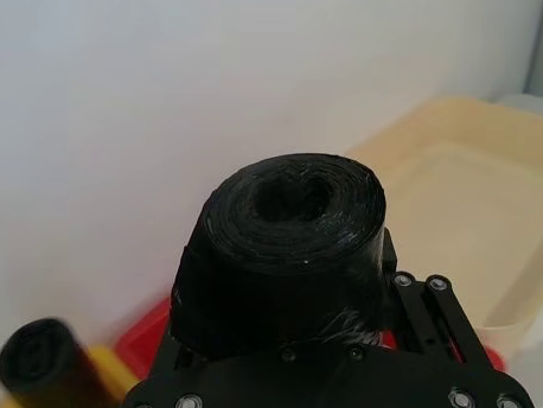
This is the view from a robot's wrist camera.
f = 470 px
delta depth pixel x=91, y=75 vs the garbage bag located at x=286, y=238? In inches, please. Digits only.
7.1

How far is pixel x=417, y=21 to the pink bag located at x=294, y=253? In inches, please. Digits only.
not in this picture

the depth at pixel x=235, y=279? In inches, please. Digits only.
4.6

which of the slimmer roll and pixel x=293, y=192 does the camera see from farther away
slimmer roll

depth of pixel x=441, y=395
In inches, please. Digits only.
4.2

